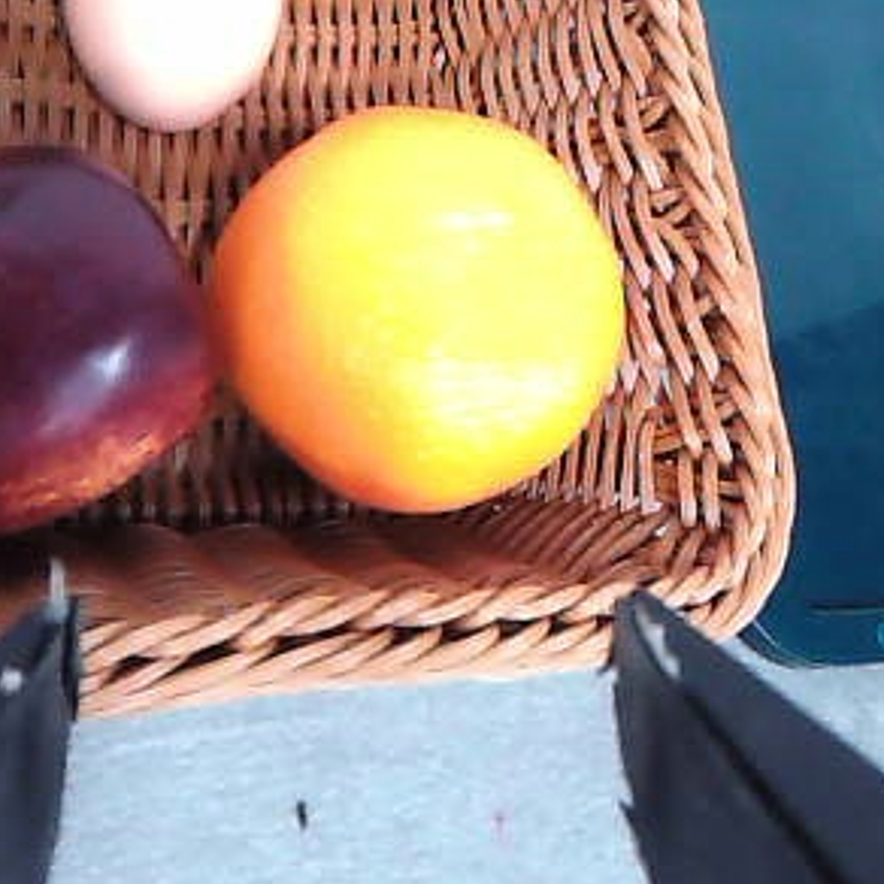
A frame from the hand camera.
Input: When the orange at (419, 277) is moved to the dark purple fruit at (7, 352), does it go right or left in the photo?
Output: left
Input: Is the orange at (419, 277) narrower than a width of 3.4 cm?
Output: no
